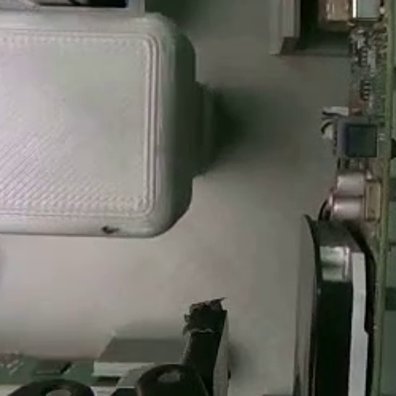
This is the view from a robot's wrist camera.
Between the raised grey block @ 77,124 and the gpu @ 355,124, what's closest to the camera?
The raised grey block is nearer the lens.
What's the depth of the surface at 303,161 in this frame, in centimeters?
Depth: 21.7 cm.
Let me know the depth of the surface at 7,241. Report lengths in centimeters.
The camera is 23.0 cm from the surface at 7,241.
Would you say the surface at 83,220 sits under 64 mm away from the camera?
No.
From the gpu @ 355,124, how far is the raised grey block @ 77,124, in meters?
Approximately 0.083 m.
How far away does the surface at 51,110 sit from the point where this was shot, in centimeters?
It's about 7.9 cm away.
